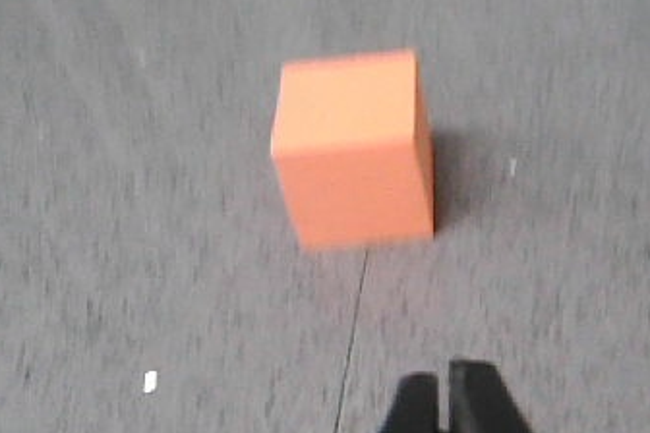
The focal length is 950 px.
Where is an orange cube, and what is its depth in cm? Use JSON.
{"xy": [351, 134], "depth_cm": 39.2}
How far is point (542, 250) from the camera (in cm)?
41.4
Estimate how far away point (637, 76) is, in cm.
49.1
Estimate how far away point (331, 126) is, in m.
0.397
